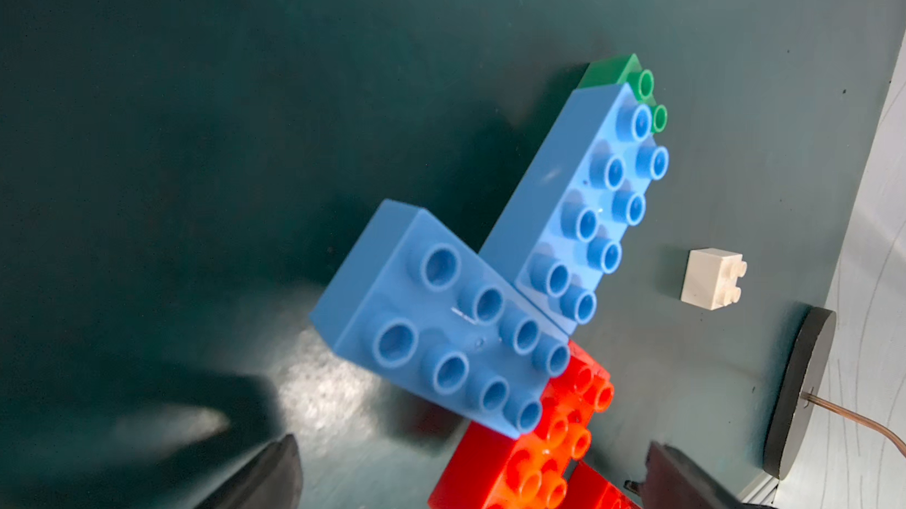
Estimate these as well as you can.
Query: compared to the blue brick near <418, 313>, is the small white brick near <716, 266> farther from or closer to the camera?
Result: farther
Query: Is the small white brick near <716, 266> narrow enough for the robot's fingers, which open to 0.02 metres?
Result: no
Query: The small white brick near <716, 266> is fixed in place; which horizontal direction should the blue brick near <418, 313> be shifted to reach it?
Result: right
